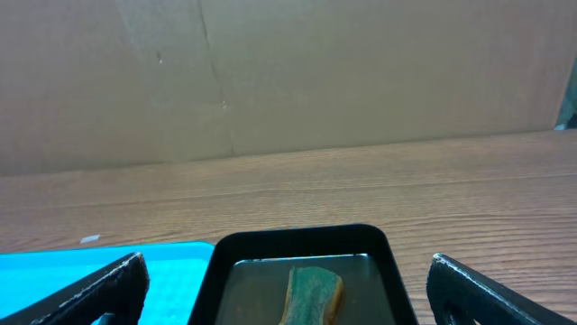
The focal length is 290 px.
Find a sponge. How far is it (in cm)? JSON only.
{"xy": [315, 284], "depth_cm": 28.6}
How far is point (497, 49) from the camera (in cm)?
52.6
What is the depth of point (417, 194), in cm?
44.3
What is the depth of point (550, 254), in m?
0.31
